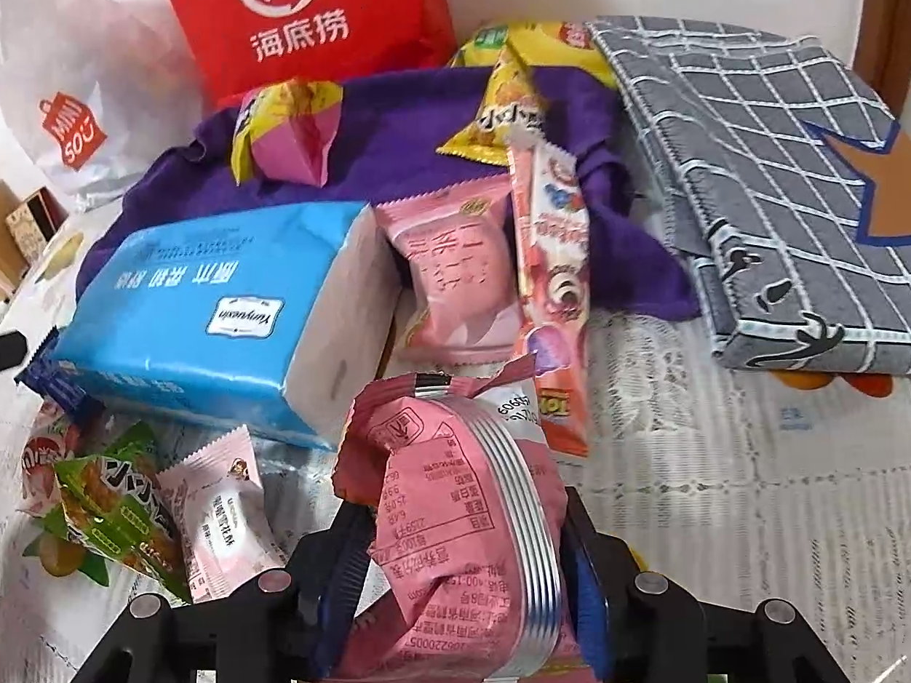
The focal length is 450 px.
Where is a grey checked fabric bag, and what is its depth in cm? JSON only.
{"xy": [832, 253], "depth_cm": 15.5}
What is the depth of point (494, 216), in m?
0.154
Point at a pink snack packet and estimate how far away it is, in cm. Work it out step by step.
Location: (447, 233)
Opposite edges: (441, 190), (473, 362)
Size in pixels = sqrt((473 - 441)^2 + (362 - 190)^2) = 175 px
Real size: about 6.7 cm
Depth = focal length * real size / size in pixels = 450 * 6.7 / 175 = 17.2 cm
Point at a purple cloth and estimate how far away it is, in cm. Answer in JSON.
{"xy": [395, 118], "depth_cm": 30.3}
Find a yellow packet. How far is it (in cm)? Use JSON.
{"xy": [512, 105], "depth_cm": 22.8}
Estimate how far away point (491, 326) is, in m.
0.170
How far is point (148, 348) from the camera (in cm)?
13.4
